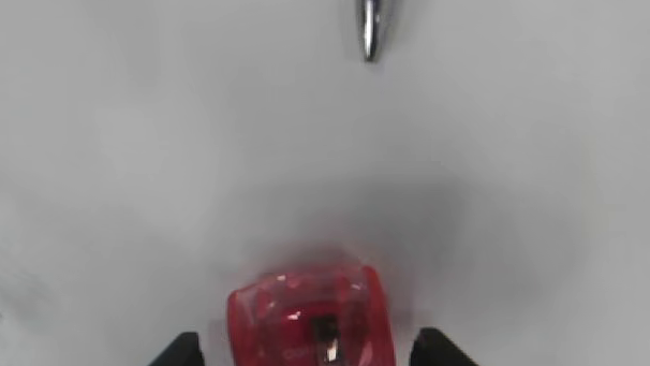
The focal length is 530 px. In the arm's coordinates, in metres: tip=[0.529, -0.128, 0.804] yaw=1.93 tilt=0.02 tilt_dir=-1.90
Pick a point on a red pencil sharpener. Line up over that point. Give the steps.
Red pencil sharpener: at (311, 352)
Where the gripper would land: (304, 346)
Gap right in the picture ≈ 0.001 m
Gap up in the picture ≈ 0.001 m
Picture right, in the arm's axes = (cos(yaw), sin(yaw)) = (cos(1.93), sin(1.93)) = (-0.352, 0.936)
Picture up, in the arm's axes = (-sin(yaw), cos(yaw)) = (-0.936, -0.352)
Move = gap right · picture right + gap up · picture up = 0.001 · (-0.352, 0.936) + 0.001 · (-0.936, -0.352) = (-0.001, 0.001) m
New position = tip + move = (0.529, -0.128) + (-0.001, 0.001) = (0.528, -0.127) m
Distance to move = √((-0.001)² + 0.001²) = 0.001 m
Lined up before moving (within 0.02 m)? 0.001 < 0.02, so yes
